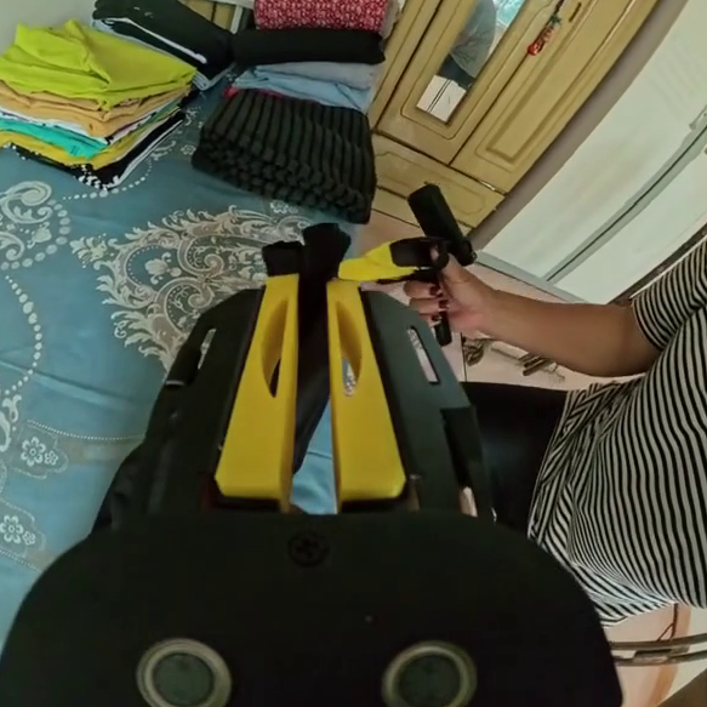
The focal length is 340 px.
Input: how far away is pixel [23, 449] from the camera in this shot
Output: 36.6 centimetres or so.
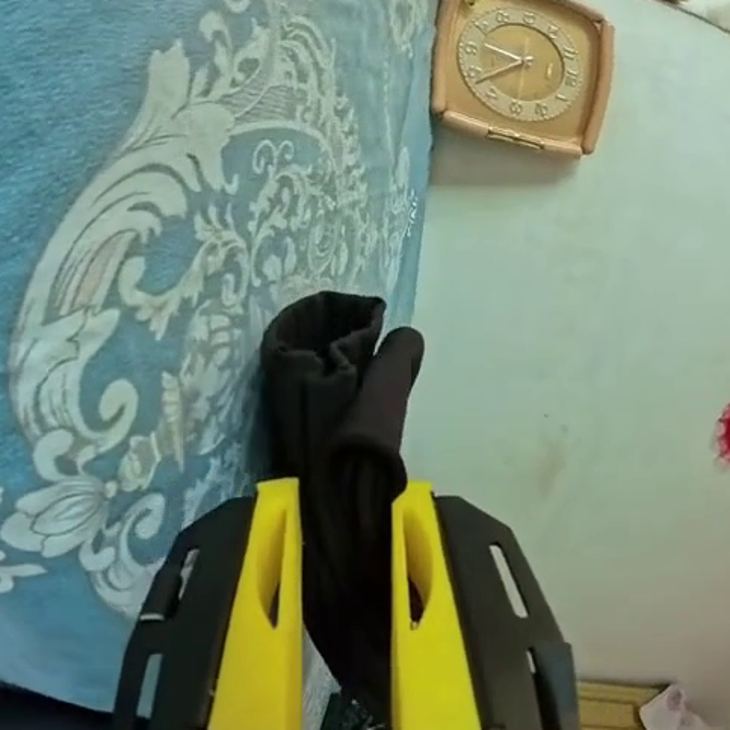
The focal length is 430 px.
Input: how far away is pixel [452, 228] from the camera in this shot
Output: 121.2 centimetres or so.
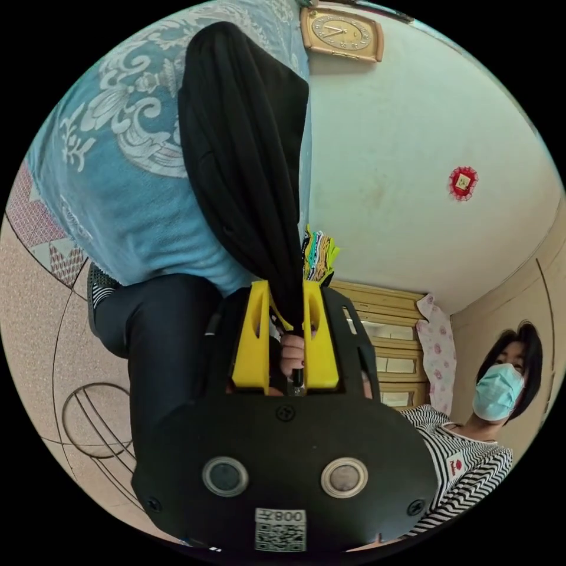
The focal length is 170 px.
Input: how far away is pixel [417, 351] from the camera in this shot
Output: 177.9 centimetres or so.
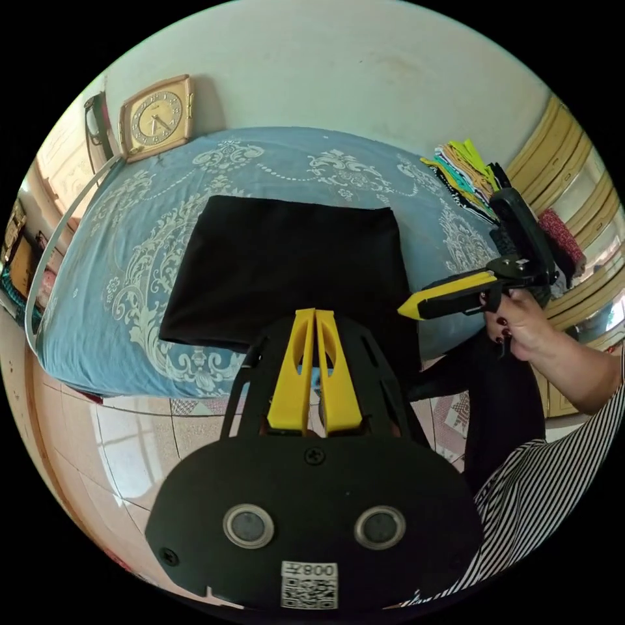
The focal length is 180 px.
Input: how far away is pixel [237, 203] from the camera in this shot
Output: 31.1 centimetres or so.
